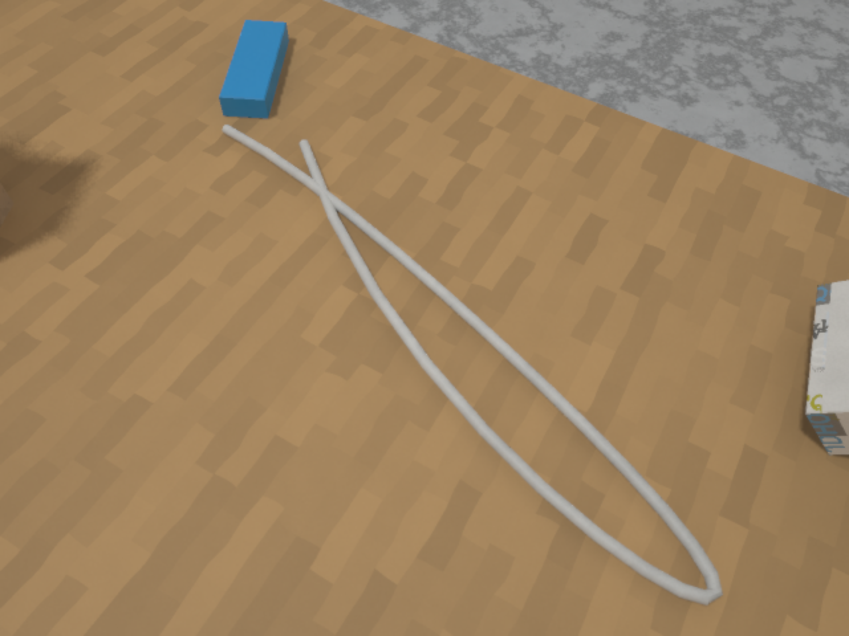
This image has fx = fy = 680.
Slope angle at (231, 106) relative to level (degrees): 90 degrees
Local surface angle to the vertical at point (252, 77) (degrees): 90 degrees
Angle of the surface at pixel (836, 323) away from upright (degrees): 47 degrees
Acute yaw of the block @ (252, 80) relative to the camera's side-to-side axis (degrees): 87 degrees
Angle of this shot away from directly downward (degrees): 35 degrees
